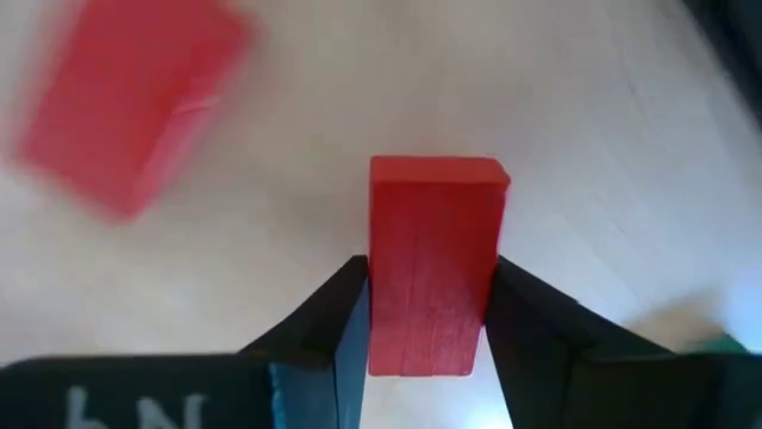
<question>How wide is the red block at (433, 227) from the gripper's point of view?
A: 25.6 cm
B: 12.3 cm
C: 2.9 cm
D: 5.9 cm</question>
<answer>C</answer>
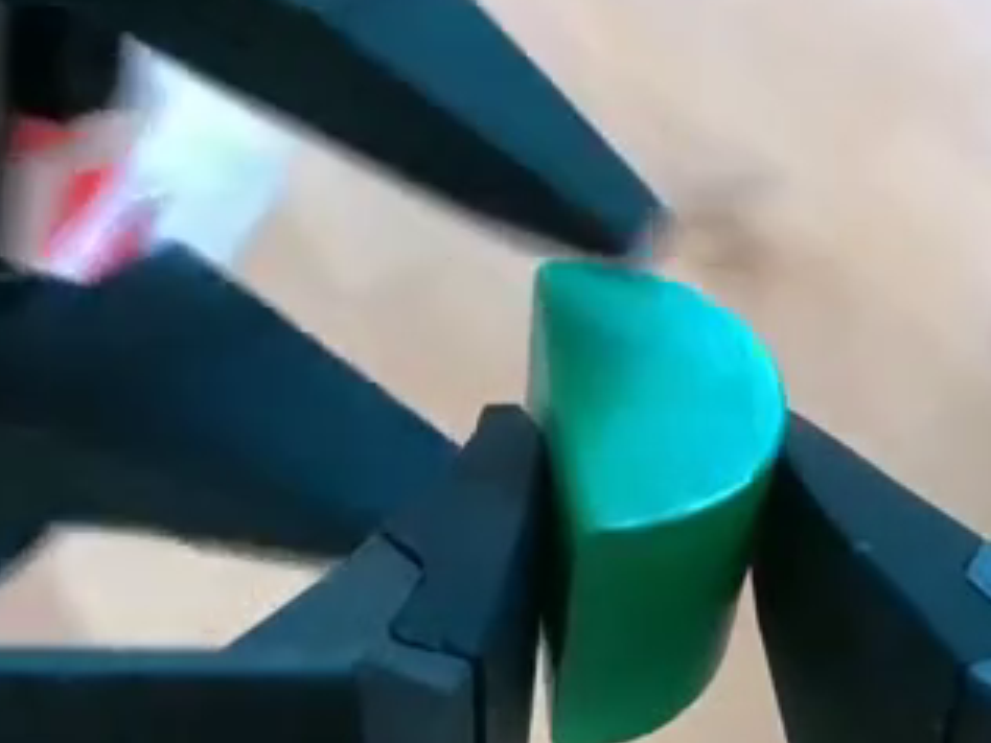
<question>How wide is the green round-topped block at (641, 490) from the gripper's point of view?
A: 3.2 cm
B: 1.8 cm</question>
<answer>B</answer>
